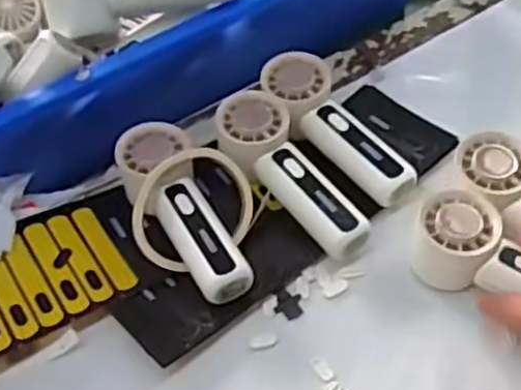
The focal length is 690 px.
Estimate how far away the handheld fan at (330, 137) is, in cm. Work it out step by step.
Endpoints: (274, 57), (395, 201)
True size: about 15.4 cm
Apparent size = sqrt((395 - 274)^2 + (201 - 57)^2) = 188 px
Distance from the camera = focal length * true size / apparent size = 690 * 15.4 / 188 = 56.5 cm
